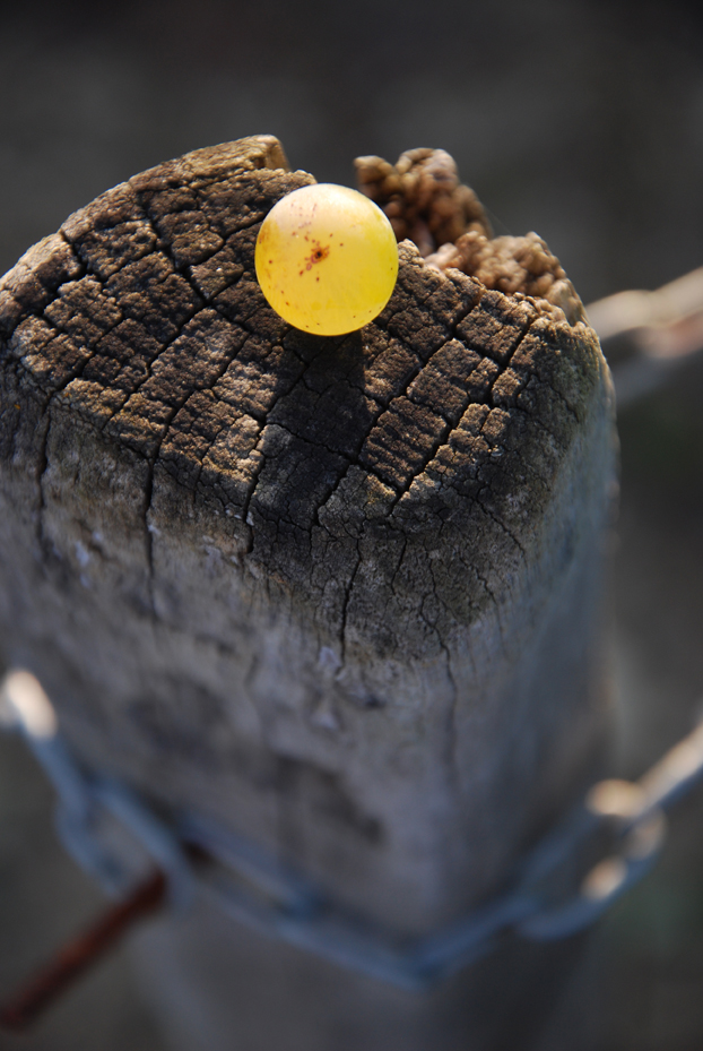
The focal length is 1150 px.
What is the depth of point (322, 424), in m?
0.128
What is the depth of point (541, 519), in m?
0.132
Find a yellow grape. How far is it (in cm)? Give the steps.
Pixel: (327, 259)
Opposite edges: (310, 186), (344, 332)
Apparent size = √((344 - 310)² + (332 - 186)²) = 150 px
Physical size ≈ 1.7 cm
Depth = focal length · physical size / apparent size = 1150 · 1.7 / 150 = 13.0 cm
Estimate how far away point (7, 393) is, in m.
0.134
